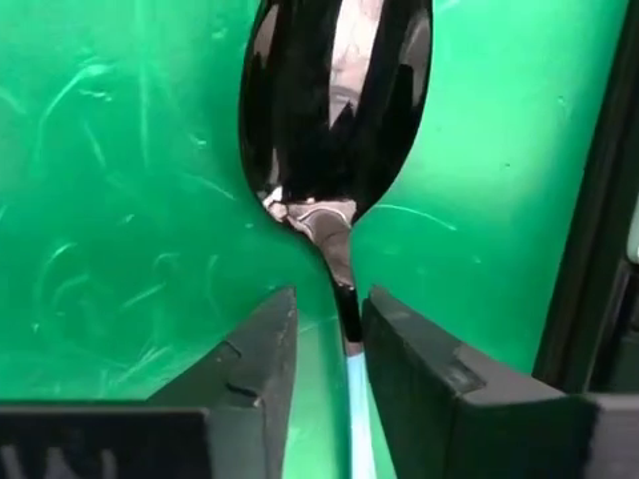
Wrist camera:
Depth of the spoon @ (x=334, y=107) from the viewer? No need to be exact. Write numbers in words.
Four inches.
Is the gripper lined up with the spoon @ (x=334, y=107) to within 1.3 inches? Reply YES or NO.
NO.
